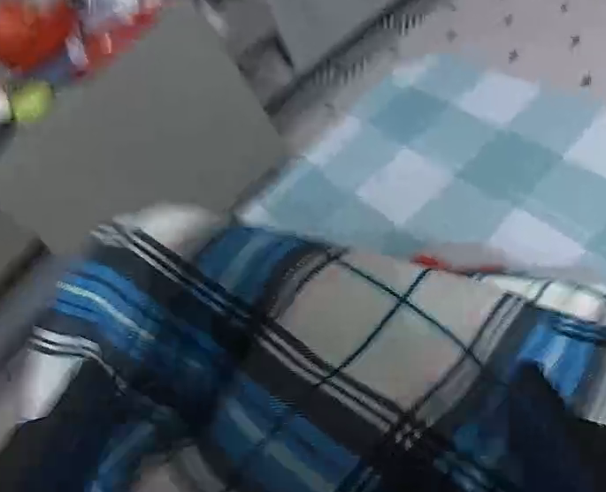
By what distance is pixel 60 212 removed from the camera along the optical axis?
30.07 inches

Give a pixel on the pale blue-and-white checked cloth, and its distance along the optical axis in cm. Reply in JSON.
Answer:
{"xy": [563, 179], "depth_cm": 43.3}

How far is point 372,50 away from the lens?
1.316m

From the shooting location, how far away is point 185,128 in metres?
0.820

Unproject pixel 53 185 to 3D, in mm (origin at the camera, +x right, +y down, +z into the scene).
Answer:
(-366, -84, 738)

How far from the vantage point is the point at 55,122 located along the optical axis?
695 mm

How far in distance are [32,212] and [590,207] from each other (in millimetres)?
720

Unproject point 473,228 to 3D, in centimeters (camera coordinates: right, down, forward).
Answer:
(14.4, -1.4, 44.4)

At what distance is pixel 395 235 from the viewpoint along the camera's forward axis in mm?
477

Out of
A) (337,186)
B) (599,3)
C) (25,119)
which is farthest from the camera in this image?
(599,3)

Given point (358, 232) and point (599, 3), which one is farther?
point (599, 3)

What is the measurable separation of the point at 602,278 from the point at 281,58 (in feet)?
3.951

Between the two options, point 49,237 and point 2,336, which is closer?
point 49,237

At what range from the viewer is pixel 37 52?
0.684 meters

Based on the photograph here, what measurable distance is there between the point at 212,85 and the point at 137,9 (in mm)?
170

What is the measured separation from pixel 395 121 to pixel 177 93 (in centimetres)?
37.5

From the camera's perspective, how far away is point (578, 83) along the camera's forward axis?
0.949 metres

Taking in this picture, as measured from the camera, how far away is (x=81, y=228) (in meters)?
0.798
